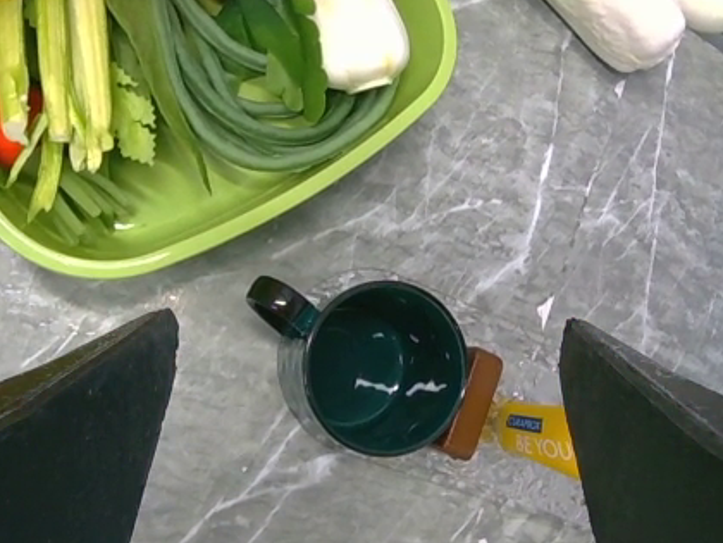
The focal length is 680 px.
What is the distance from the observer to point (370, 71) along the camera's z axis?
381 mm

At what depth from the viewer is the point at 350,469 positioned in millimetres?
421

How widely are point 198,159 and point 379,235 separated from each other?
0.13m

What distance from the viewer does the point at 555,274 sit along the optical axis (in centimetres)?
48.4

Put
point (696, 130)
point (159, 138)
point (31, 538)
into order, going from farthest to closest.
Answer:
point (696, 130) → point (159, 138) → point (31, 538)

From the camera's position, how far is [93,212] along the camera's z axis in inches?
13.63

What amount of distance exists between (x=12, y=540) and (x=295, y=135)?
1.062ft

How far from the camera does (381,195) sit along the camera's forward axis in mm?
450

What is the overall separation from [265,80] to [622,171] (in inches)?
11.22

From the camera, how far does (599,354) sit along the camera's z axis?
11.9 cm

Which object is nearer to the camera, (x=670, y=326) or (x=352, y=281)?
(x=352, y=281)

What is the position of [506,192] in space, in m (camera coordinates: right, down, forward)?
(0.105, -0.057, 0.481)

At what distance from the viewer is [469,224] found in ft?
1.53

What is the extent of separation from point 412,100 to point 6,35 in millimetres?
206

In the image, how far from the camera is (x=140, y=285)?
39.7 cm

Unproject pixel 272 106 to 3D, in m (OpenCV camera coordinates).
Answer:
(-0.054, -0.102, 0.417)

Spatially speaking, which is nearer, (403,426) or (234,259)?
(403,426)

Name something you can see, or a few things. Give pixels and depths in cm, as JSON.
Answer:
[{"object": "dark green mug", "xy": [370, 388], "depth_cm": 42.1}, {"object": "yellow toothpaste tube", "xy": [543, 436], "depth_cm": 33.9}]
